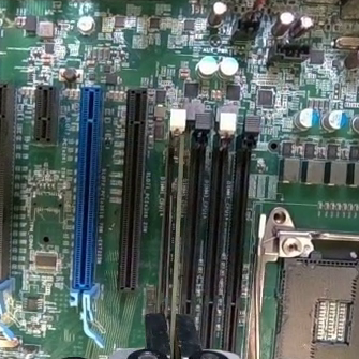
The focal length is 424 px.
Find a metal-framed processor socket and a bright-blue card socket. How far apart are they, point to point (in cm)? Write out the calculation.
Metal-framed processor socket: at (334, 306), depth ≈ 19.4 cm
Bright-blue card socket: at (86, 193), depth ≈ 18.7 cm
Difference across the image ≈ 12.5 cm
Depth difference = 19.4 − 18.7 = 0.7 cm
Straight-line distance = √(difference across the image² + depth difference²) = √(12.5² + 0.7²) = 12.5 cm
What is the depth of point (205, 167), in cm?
19.2
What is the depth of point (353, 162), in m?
0.186
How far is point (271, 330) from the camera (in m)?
0.196
